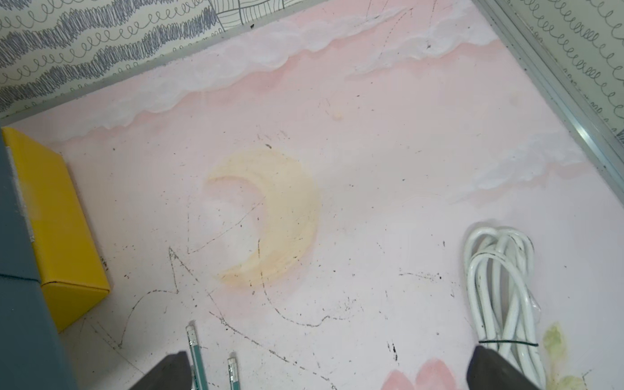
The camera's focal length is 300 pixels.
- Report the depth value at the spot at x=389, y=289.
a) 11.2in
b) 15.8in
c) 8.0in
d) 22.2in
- a
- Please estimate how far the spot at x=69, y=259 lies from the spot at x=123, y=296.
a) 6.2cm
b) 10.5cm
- a
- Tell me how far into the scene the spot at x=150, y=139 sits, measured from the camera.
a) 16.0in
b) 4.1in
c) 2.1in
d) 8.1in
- a
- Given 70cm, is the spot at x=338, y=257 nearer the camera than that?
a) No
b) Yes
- b
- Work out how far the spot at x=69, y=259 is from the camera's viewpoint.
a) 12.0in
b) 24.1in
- a
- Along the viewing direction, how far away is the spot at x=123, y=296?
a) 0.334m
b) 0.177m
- a
